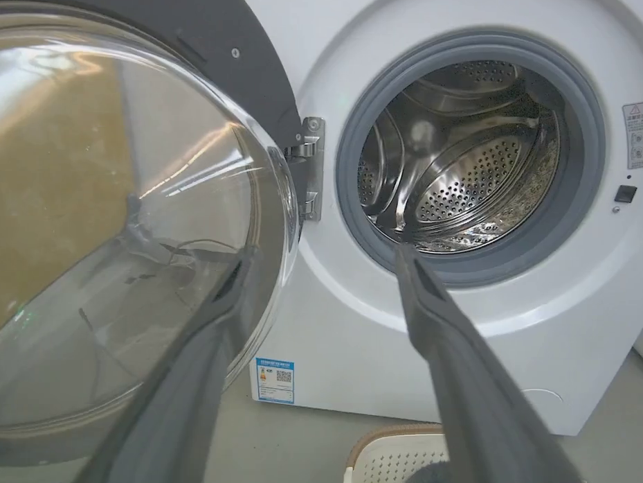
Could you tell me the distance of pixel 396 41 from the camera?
0.372 meters

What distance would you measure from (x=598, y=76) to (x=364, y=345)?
471 mm

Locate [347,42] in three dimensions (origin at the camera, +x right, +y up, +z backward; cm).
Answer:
(2.9, 22.9, -37.9)

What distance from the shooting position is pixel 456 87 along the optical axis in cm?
68.4

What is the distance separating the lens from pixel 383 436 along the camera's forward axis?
460mm

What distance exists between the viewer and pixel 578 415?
0.557 m

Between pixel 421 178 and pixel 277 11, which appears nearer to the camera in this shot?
pixel 277 11

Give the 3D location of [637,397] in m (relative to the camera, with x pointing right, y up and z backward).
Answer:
(0.689, -0.342, -0.684)

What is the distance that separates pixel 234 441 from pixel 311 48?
0.634 m

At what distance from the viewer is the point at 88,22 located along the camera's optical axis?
0.202 m

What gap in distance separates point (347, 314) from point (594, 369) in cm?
40.3

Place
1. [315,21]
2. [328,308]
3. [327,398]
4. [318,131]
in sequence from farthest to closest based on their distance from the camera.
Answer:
1. [327,398]
2. [328,308]
3. [318,131]
4. [315,21]

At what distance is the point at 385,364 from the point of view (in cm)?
55.8

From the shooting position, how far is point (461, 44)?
1.191 feet

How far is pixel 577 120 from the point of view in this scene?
0.377 meters

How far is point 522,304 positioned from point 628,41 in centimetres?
35.3

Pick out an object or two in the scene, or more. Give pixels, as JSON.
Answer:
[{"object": "door", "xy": [68, 202]}]

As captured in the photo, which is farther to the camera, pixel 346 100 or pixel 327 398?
pixel 327 398
